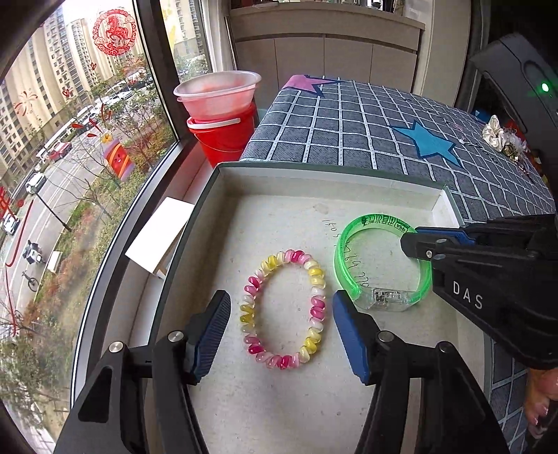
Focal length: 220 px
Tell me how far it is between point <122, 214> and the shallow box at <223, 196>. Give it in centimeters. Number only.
79.8

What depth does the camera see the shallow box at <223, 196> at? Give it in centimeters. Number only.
18.0

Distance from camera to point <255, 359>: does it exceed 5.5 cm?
Yep.

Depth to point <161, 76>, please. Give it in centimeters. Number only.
67.1

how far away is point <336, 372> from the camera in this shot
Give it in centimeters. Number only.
10.9

